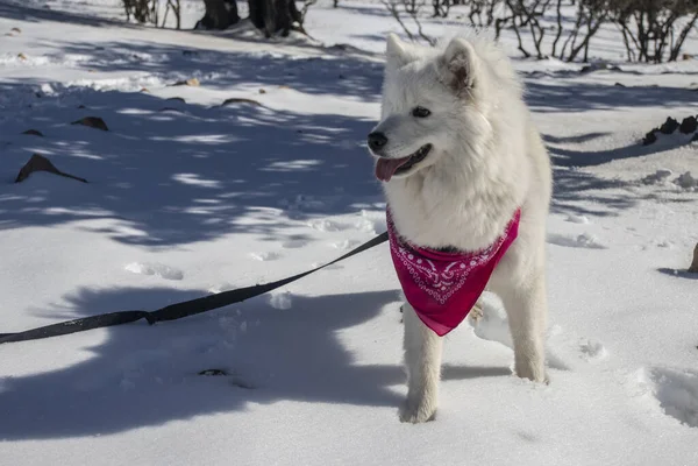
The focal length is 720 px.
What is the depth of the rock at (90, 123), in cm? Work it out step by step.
Opposite edges: (70, 122), (109, 130)
Real size ~ 37.3 cm
Size in the image = sqrt((109 - 70)**2 + (130 - 122)**2) = 40 px
Distance = focal length * real size / size in the image = 720 * 37.3 / 40 = 671.4 cm
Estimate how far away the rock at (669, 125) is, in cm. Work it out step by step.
Opposite edges: (675, 118), (662, 133)
Real size ~ 19.7 cm
Size in the image = sqrt((675 - 662)**2 + (133 - 118)**2) = 20 px
Distance = focal length * real size / size in the image = 720 * 19.7 / 20 = 709.2 cm
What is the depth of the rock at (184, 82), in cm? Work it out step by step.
Opposite edges: (172, 84), (200, 84)
Real size ~ 36.8 cm
Size in the image = 200 - 172 = 28 px
Distance = focal length * real size / size in the image = 720 * 36.8 / 28 = 946.3 cm
